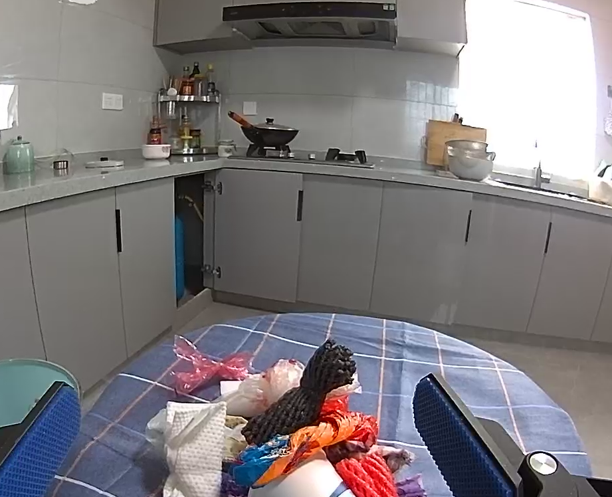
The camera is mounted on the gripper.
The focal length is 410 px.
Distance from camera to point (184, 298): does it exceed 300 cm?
no
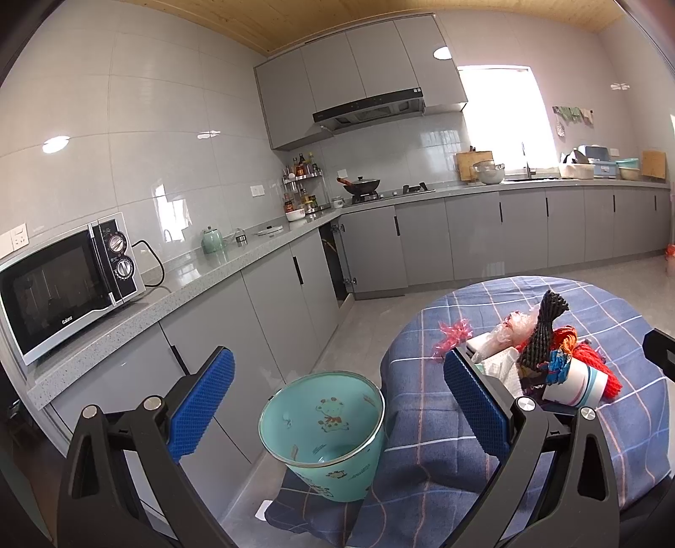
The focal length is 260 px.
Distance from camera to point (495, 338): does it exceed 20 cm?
yes
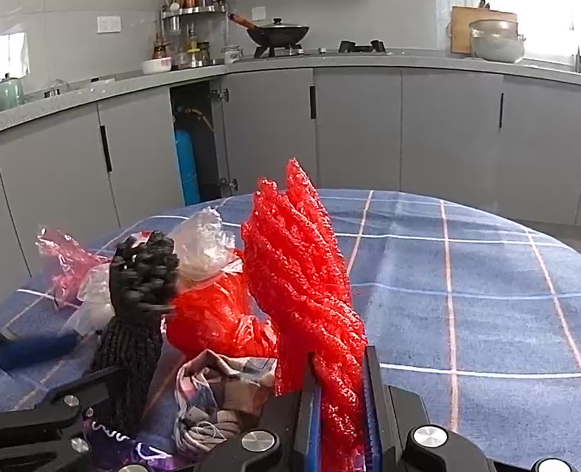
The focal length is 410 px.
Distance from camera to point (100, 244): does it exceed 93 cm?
no
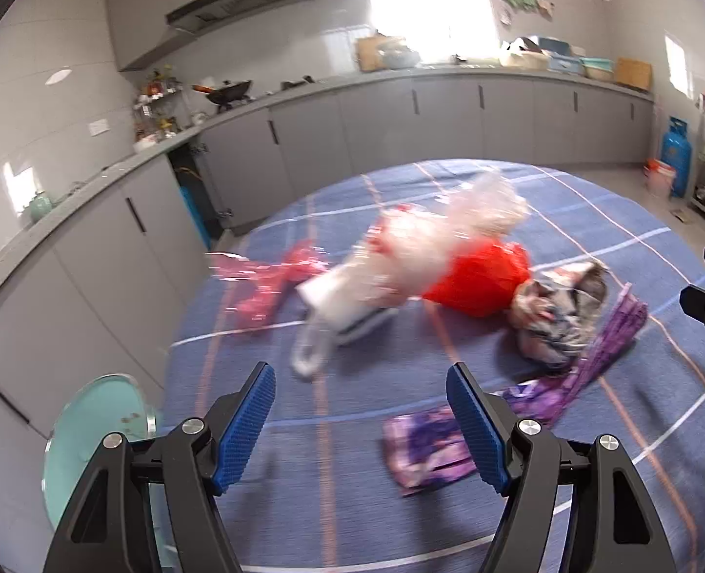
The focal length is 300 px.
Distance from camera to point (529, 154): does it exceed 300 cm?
no
